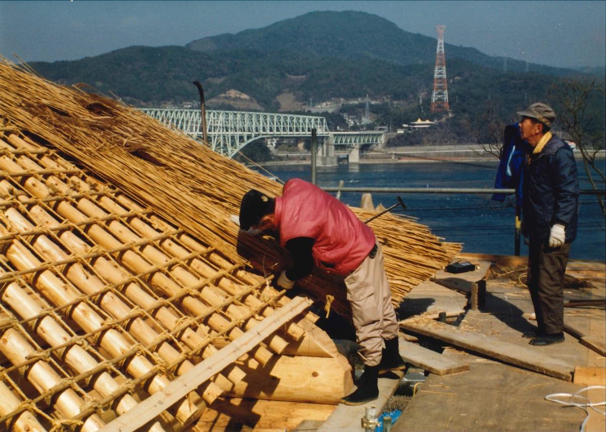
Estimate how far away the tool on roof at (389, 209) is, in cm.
410.2
